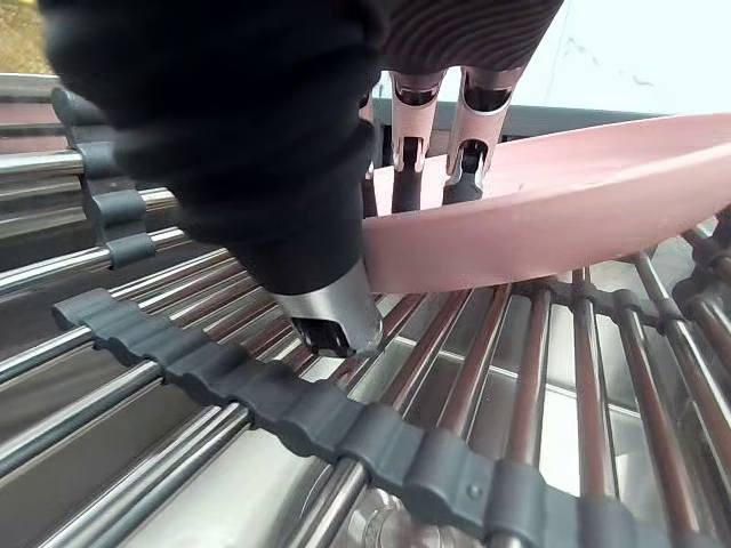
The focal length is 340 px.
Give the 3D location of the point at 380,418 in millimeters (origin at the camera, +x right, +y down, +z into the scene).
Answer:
(5, 28, 74)

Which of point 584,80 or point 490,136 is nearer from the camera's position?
point 490,136

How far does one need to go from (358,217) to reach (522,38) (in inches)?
1.86

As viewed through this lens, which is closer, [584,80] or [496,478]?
[496,478]

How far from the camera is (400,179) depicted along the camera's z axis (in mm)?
186

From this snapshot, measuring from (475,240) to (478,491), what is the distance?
0.05m

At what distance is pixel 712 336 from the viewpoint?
0.10m

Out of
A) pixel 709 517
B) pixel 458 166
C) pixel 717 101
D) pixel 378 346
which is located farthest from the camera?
pixel 717 101

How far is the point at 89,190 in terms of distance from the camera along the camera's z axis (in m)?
0.14

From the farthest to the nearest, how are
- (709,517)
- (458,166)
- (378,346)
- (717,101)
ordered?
1. (717,101)
2. (458,166)
3. (378,346)
4. (709,517)

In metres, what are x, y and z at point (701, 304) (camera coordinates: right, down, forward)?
(0.108, 0.005, 0.108)

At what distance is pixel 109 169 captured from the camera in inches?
5.47

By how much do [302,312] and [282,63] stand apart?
1.83 inches

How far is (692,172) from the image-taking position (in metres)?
0.07

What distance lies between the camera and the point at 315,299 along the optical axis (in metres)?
0.07

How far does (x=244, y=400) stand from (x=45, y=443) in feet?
0.15

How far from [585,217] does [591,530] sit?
0.06 metres

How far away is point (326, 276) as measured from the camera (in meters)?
0.07

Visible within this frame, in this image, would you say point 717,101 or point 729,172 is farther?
point 717,101

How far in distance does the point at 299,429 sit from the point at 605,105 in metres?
0.43

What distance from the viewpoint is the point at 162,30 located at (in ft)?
0.12

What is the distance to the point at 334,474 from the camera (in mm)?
65

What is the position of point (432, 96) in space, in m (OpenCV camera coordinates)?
(0.031, -0.080, 0.144)
